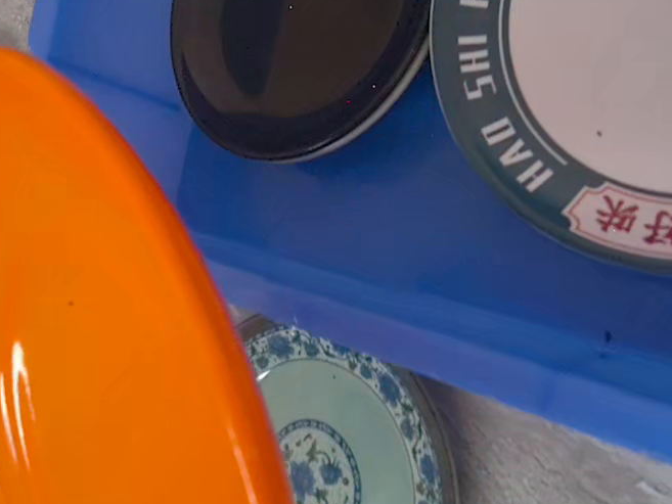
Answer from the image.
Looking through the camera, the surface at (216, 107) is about thirty-three centimetres away.
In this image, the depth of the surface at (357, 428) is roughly thirty-one centimetres.
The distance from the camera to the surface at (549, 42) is twenty-six centimetres.
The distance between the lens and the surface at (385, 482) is thirty centimetres.
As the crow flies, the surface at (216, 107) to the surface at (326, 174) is six centimetres.
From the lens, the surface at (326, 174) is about thirty-three centimetres away.
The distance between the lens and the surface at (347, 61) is thirty centimetres.
